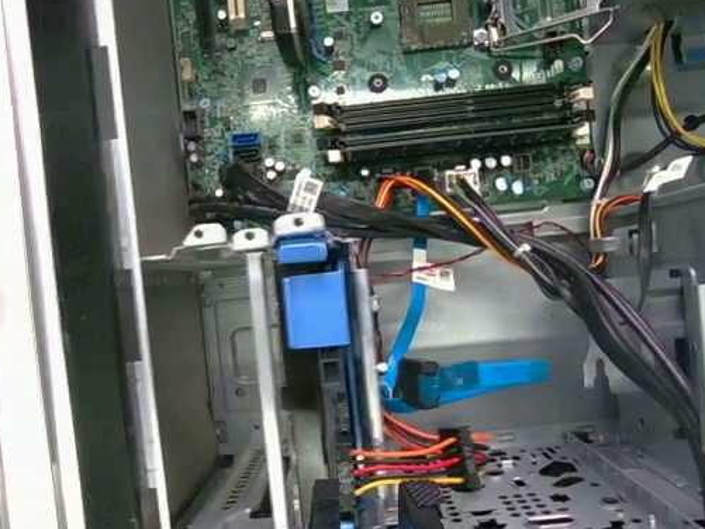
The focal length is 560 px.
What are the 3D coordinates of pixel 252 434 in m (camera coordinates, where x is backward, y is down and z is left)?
(-0.349, 0.108, 0.064)

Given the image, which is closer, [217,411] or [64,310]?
[64,310]

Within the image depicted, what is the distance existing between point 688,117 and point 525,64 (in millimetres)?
106

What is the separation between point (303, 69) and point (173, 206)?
115mm

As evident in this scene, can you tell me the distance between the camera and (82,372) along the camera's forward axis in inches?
7.13

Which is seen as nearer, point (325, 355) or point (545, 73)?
point (325, 355)

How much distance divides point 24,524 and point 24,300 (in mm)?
150

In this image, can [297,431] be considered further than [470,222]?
No

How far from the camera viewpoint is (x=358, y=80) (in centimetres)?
34.1

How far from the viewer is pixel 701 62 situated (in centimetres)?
35.0

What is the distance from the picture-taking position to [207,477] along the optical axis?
30.2 cm

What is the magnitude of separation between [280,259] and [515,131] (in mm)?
190

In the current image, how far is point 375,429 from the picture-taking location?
20.7 cm

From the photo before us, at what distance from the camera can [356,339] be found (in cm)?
20.9

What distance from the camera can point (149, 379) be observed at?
18.9 centimetres

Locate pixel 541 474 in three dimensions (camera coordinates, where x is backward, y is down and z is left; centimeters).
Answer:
(-29.8, 11.4, -10.2)

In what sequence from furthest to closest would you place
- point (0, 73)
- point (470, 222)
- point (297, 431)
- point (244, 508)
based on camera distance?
point (0, 73) → point (470, 222) → point (244, 508) → point (297, 431)

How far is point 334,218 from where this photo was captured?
27.6 centimetres

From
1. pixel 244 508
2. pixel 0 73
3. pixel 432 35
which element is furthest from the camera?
pixel 0 73

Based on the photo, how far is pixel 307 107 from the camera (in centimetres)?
34.1

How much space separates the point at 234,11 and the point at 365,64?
0.082 meters

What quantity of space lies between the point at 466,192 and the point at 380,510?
0.555ft

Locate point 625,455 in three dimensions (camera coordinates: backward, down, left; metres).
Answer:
(-0.318, 0.110, -0.157)
